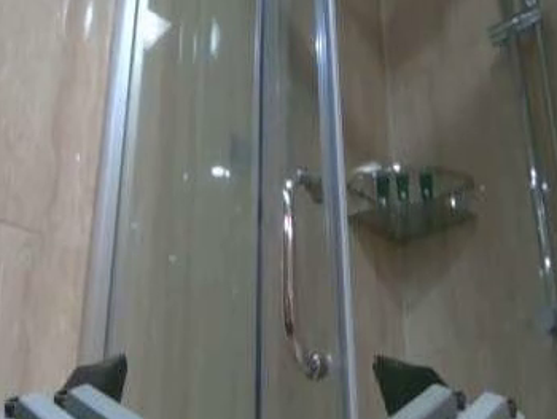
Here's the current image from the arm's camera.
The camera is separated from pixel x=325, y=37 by 23 in.
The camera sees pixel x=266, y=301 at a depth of 21 in.
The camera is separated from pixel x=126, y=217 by 31 in.
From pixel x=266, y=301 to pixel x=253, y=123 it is 6 in.
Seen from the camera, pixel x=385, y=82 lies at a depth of 60 in.
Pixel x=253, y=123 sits 23 in from the camera.
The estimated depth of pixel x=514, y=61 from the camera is 49 in.
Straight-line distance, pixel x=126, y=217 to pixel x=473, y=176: 34 in.
